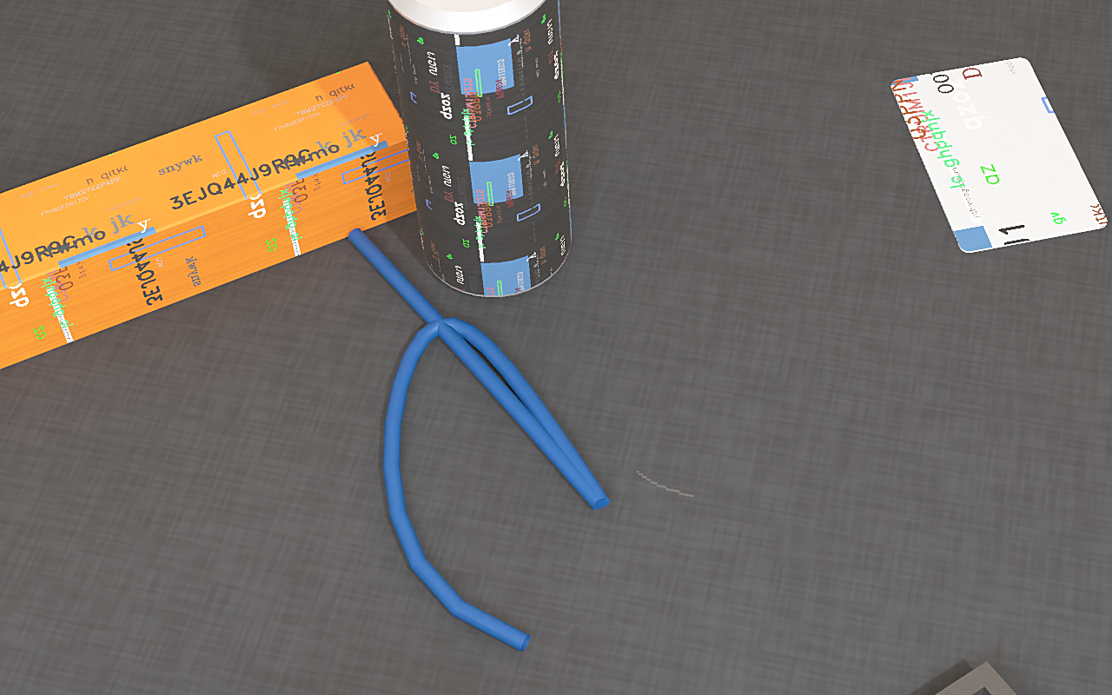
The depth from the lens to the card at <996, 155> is 70.2 centimeters.
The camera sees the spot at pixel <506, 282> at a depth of 66.3 centimeters.
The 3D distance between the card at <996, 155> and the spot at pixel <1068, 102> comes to 4.0 centimeters.
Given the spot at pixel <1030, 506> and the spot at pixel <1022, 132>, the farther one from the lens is the spot at pixel <1022, 132>.
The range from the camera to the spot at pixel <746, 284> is 67.3 centimeters.
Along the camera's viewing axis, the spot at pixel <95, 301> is 65.9 centimeters out.
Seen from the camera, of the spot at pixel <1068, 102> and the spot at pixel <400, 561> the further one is the spot at pixel <1068, 102>.
